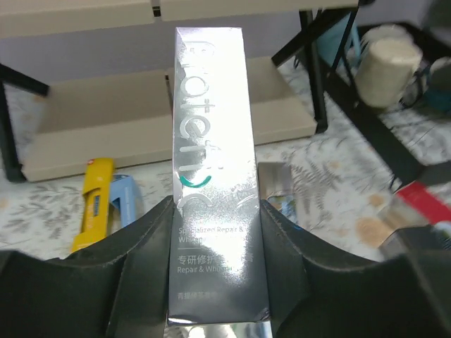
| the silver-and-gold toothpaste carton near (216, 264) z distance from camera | 11.9 centimeters |
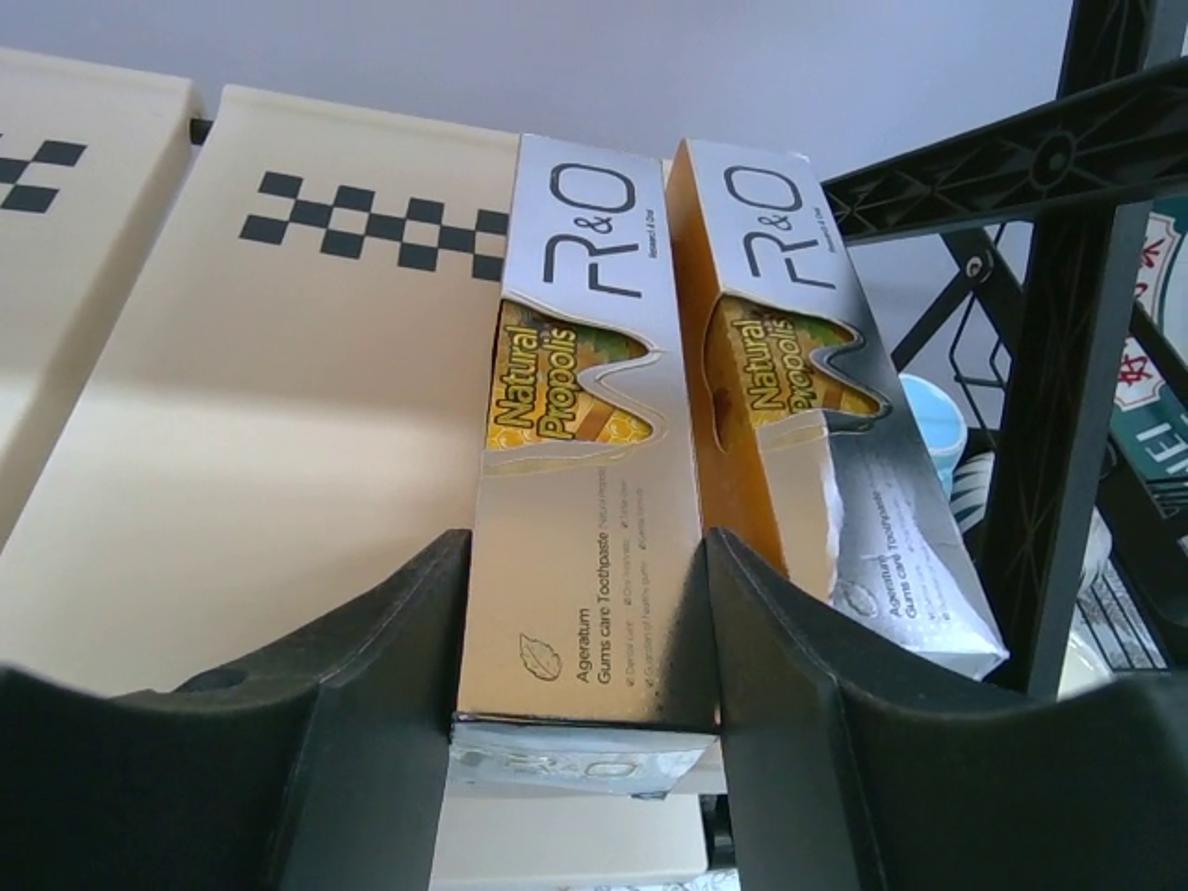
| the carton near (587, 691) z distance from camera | 12.3 centimeters |
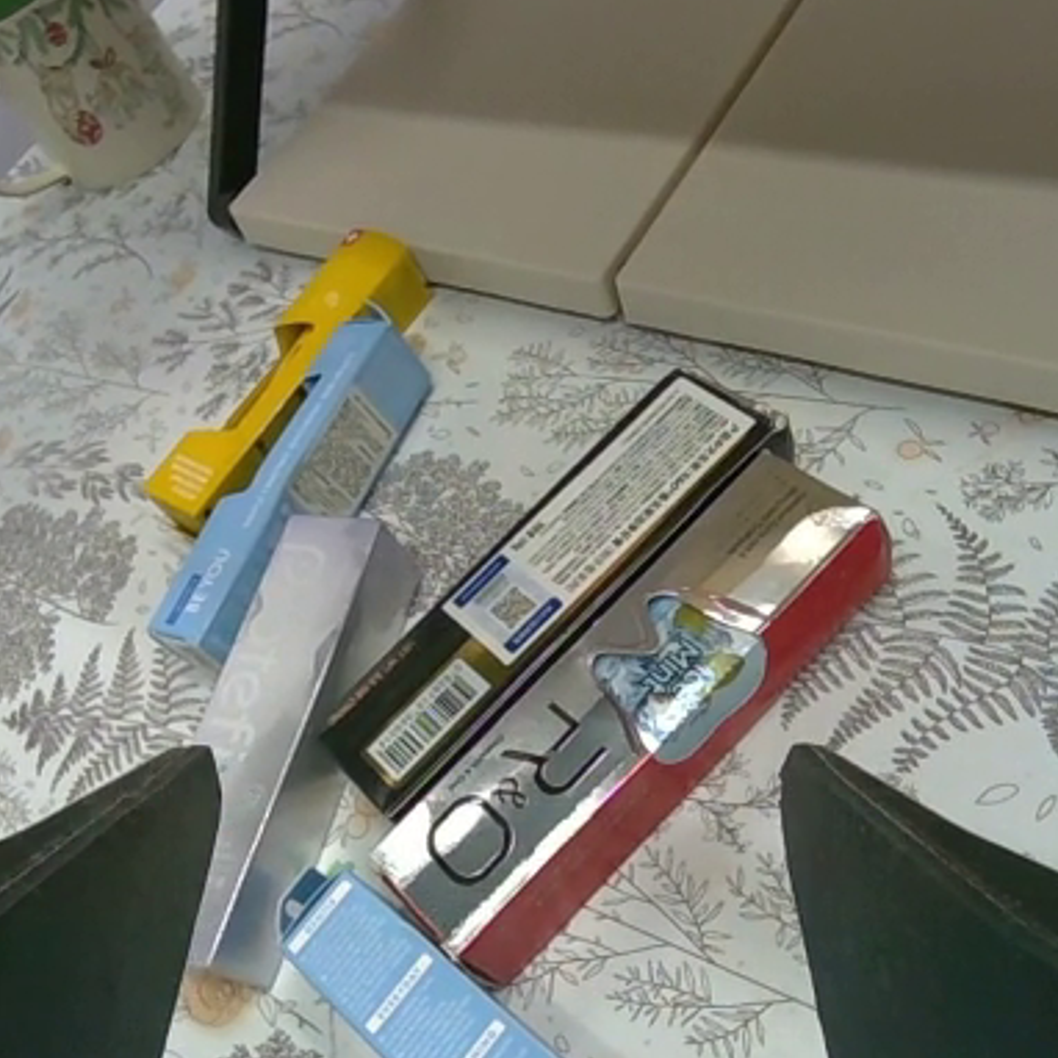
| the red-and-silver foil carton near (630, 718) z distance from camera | 33.0 centimeters |
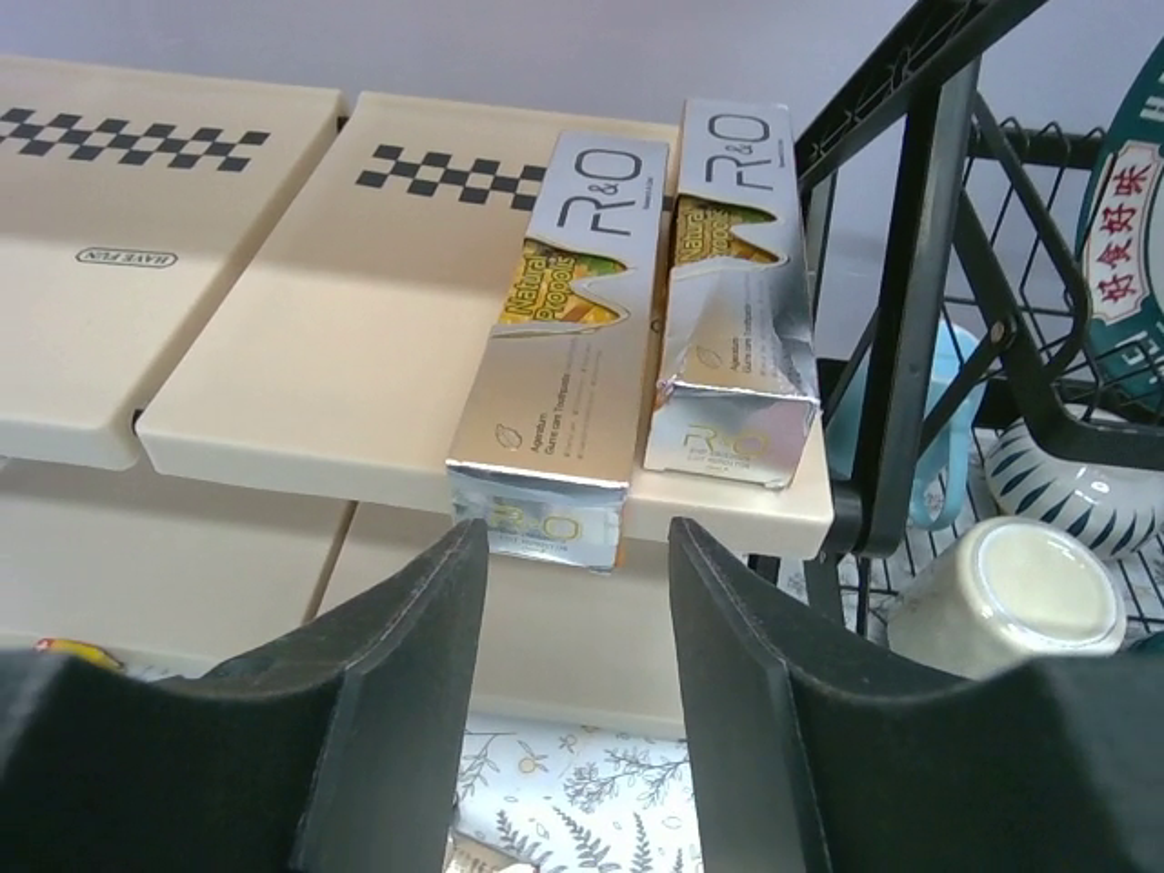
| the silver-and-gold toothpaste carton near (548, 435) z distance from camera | 18.9 centimeters |
